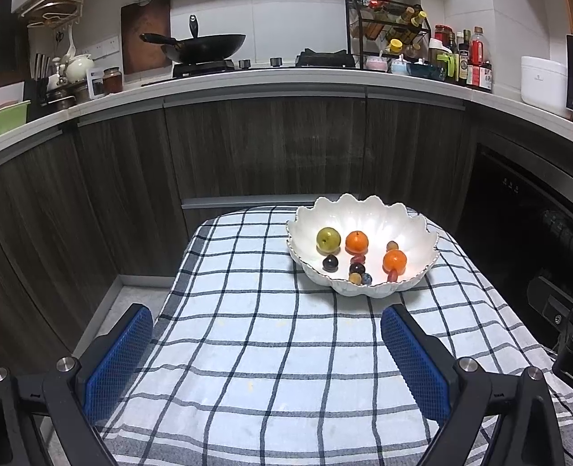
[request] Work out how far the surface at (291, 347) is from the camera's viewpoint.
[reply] 36.2 centimetres.
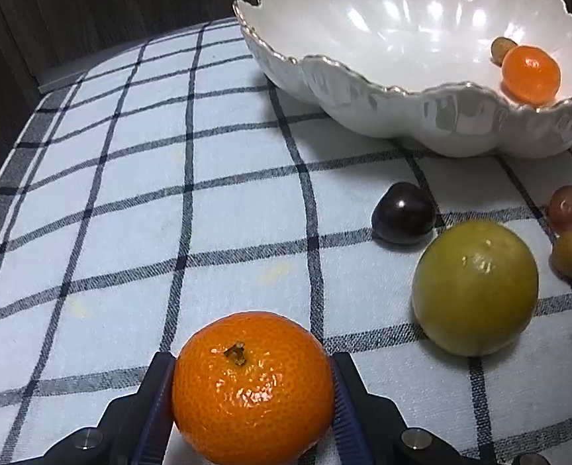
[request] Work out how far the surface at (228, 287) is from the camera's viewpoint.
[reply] 17.3 centimetres.
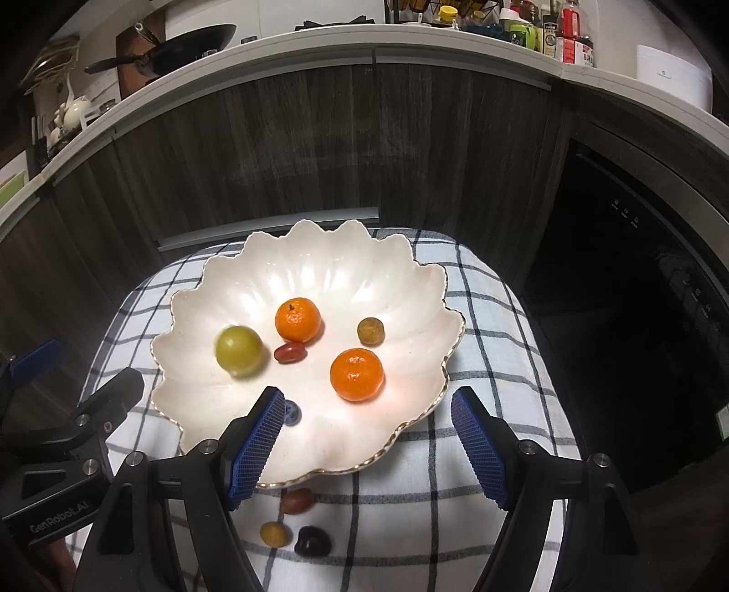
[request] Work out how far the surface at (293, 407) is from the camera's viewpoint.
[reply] 22.3 centimetres.
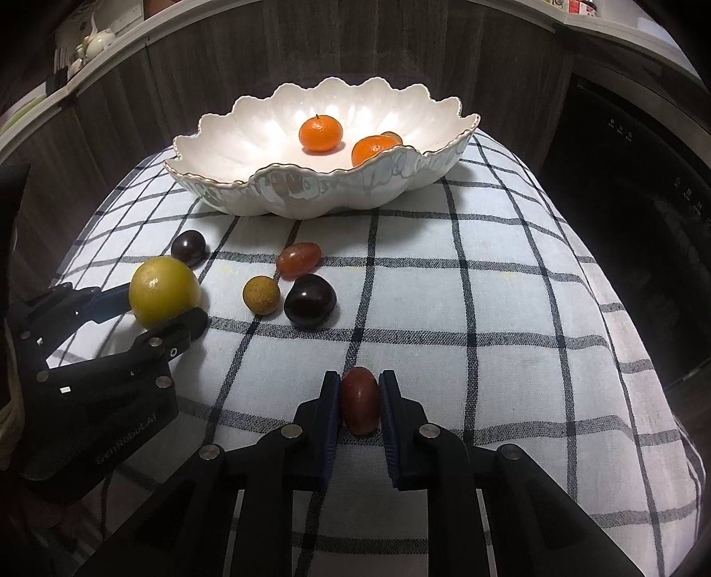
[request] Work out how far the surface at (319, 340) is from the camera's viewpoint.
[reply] 14.4 centimetres.
